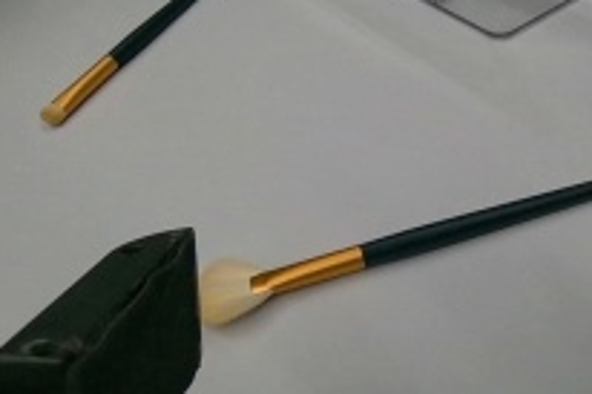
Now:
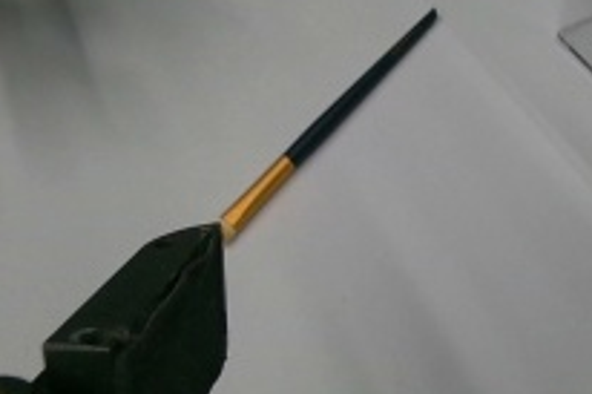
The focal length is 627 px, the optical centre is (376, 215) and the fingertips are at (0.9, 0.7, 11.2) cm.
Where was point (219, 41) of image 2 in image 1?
[47, 3]
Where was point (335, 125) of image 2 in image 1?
[156, 32]
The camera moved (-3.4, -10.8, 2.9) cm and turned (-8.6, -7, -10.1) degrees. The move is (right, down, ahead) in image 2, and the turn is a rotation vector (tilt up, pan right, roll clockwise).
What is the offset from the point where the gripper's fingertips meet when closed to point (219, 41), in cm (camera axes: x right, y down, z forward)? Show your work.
Match in image 1: (47, 3)
Lens distortion: small
Corrected for the turn = (47, 3) rotated by (8.6, 7, 10.1) degrees = (170, -144)
Shift in y = -144 - 41 = -185 px
Pixels from centre = -144 - 215 = -359 px
Depth = (focal length × move down - pixels from centre × move ahead) / shift = (627 × (-10.8) - (-359) × 2.9) / (-185) = (-6771.6 - (-1041.1)) / (-185) = -5730.5 / (-185) = 31.0 cm
Right of the camera = (x - centre x) × depth / focal length = (219 - 376) × 31.0 / 627 = -7.8 cm
Down from the camera = (y - centre y) × depth / focal length = (41 - 215) × 31.0 / 627 = -8.6 cm
Offset = (right, down, depth) - fingertips = (-7.8, -8.6, 31.0) - (0.9, 0.7, 11.2) = (-8.7, -9.3, 19.8) cm
Is that point where the fingertips would close? no
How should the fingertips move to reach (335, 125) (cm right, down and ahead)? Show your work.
Match in image 1: (156, 32)
Lens distortion: small
Corrected for the turn = (156, 32) rotated by (8.6, 7, 10.1) degrees = (272, -98)
Shift in y = -98 - 125 = -223 px
Pixels from centre = -98 - 215 = -313 px
Depth = (focal length × move down - pixels from centre × move ahead) / shift = (627 × (-10.8) - (-313) × 2.9) / (-223) = (-6771.6 - (-907.7)) / (-223) = -5863.9 / (-223) = 26.3 cm
Right of the camera = (x - centre x) × depth / focal length = (335 - 376) × 26.3 / 627 = -1.7 cm
Down from the camera = (y - centre y) × depth / focal length = (125 - 215) × 26.3 / 627 = -3.8 cm
Offset = (right, down, depth) - fingertips = (-1.7, -3.8, 26.3) - (0.9, 0.7, 11.2) = (-2.6, -4.5, 15.1) cm
Is that point where the fingertips would close? no
